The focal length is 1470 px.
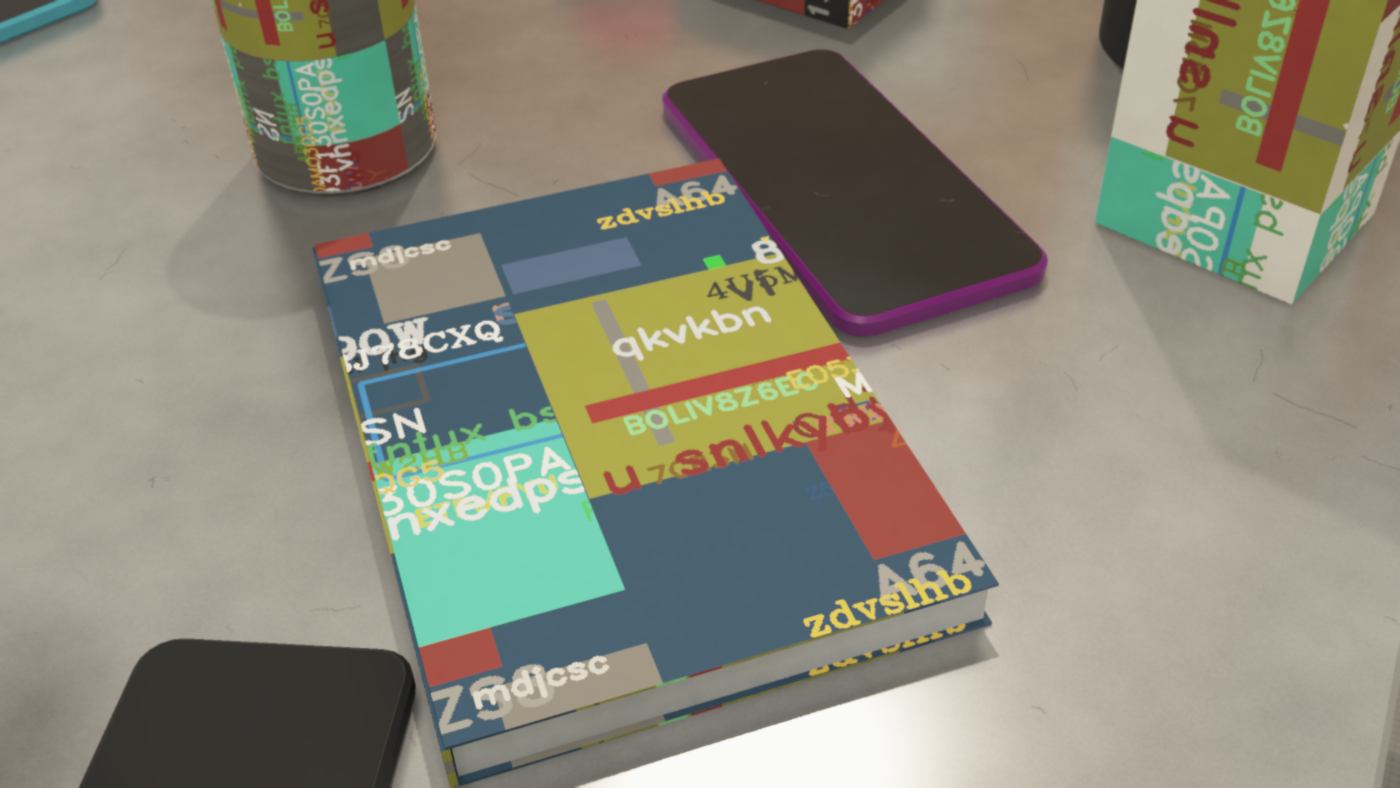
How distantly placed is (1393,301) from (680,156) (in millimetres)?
243

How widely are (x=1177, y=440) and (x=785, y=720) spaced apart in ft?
0.49

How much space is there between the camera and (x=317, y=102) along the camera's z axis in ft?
1.61

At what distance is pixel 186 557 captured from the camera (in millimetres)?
394

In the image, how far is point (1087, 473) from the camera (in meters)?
0.41

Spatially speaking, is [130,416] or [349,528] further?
[130,416]

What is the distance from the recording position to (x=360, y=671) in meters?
0.35

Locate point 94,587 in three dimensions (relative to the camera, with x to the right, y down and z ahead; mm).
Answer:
(-159, 51, 386)

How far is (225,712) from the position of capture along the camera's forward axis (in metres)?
0.35

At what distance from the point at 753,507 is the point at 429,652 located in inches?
3.55

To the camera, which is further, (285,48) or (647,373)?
(285,48)

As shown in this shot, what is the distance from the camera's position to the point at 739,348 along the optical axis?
0.43m

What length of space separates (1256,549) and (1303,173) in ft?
0.40

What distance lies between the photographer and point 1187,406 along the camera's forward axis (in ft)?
1.41

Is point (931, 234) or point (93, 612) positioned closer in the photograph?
point (93, 612)

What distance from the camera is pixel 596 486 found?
1.271 feet

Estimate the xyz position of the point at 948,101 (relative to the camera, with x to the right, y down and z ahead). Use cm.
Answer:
(9.4, -11.1, 55.7)
